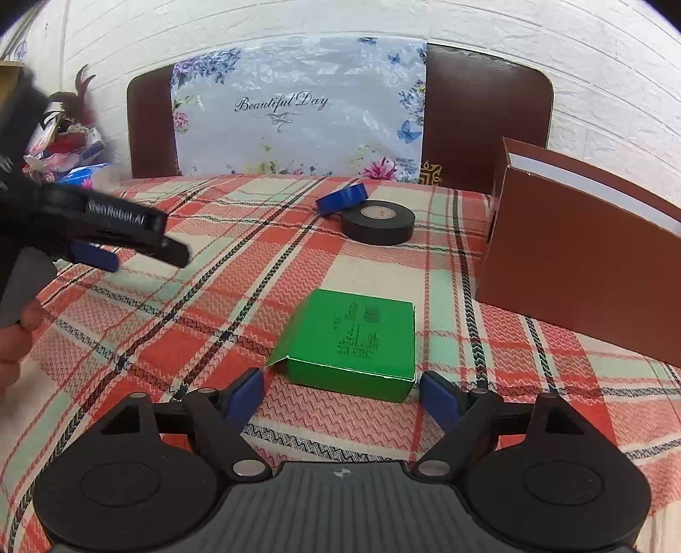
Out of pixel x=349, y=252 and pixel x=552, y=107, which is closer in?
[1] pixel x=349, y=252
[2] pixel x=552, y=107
[1] pixel x=349, y=252
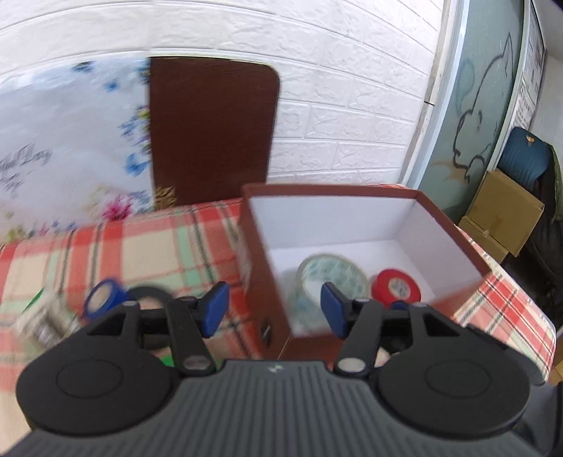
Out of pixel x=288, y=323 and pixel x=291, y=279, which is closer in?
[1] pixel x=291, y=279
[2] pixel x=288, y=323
[2] pixel x=288, y=323
